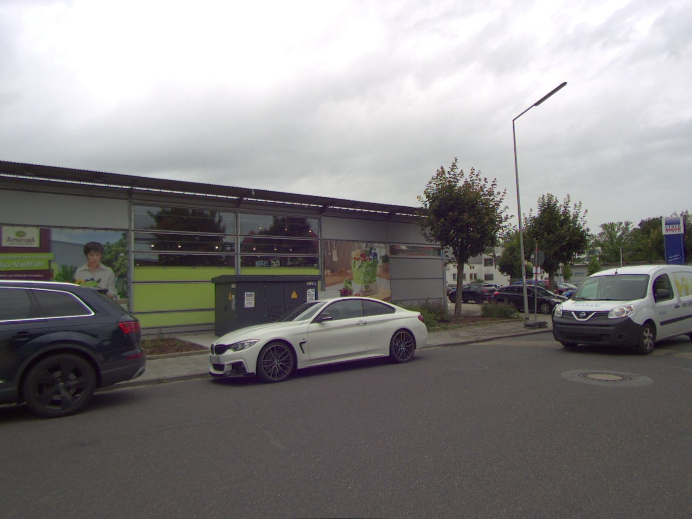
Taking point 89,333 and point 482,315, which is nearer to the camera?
point 89,333

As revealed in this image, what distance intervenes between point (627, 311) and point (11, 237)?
53.0 feet

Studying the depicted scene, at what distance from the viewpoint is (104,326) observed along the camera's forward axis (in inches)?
223

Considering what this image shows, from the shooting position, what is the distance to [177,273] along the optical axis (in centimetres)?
1519

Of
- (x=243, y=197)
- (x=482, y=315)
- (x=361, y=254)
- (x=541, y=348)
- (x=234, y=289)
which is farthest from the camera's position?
(x=361, y=254)

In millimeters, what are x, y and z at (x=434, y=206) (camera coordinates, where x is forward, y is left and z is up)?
(18037, -3760, 2175)

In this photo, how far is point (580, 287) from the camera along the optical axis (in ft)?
34.0

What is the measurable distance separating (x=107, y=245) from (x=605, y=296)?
47.0ft

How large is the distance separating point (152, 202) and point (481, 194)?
14.1 m

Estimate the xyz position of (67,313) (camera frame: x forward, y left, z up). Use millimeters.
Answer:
(5527, 3630, -681)

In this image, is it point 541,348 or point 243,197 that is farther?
point 243,197

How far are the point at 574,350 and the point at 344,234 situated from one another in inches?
470

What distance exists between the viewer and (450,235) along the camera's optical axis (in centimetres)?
1852

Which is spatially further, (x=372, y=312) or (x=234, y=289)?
(x=234, y=289)

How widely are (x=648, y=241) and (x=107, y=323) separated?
1675 inches

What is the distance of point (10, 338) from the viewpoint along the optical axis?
511 cm

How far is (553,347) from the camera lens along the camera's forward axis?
915 cm

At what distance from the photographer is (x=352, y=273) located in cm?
1937

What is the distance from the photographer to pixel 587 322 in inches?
356

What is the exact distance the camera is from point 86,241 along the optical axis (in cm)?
1360

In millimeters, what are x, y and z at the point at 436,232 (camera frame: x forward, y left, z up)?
(18157, -3857, 1109)

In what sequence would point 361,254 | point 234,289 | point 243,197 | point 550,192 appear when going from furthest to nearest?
point 550,192, point 361,254, point 243,197, point 234,289

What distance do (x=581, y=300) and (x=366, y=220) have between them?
11804mm
